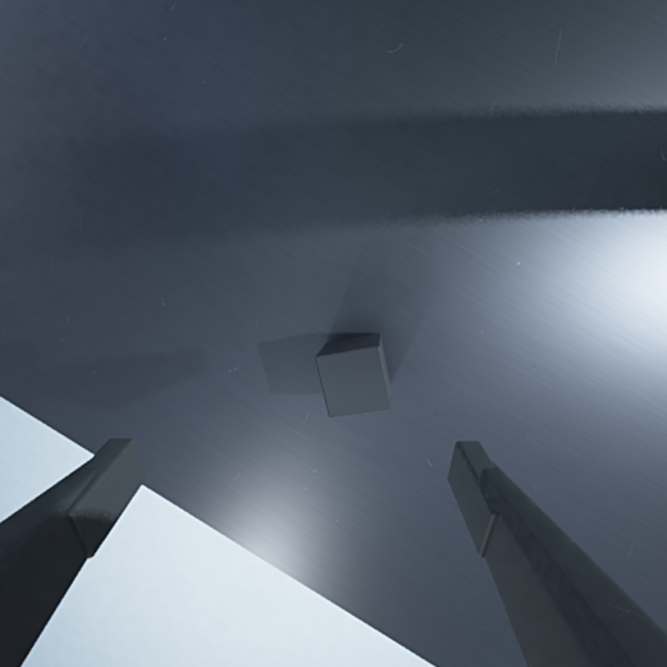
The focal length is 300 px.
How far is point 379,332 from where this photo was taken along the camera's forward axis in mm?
219

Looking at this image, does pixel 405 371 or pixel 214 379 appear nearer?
pixel 405 371

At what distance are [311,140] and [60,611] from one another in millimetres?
2350

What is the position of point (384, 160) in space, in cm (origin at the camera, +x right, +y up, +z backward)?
(3.4, 11.4, -19.6)

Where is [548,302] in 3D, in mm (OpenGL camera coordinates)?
(144, 21, -198)

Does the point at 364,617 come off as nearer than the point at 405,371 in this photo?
No

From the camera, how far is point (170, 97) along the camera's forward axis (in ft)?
0.69

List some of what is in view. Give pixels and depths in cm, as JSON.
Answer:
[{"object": "cube", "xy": [353, 375], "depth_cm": 18.6}]

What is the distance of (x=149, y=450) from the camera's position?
0.27 metres

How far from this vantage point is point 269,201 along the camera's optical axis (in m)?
0.21

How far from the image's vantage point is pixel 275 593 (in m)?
1.27

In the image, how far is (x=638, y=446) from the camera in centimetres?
20.6

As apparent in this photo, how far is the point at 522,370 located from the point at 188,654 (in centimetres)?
205.1

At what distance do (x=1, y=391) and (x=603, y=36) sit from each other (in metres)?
0.52

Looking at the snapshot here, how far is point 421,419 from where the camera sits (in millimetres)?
227

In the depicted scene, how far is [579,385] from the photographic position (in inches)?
8.06
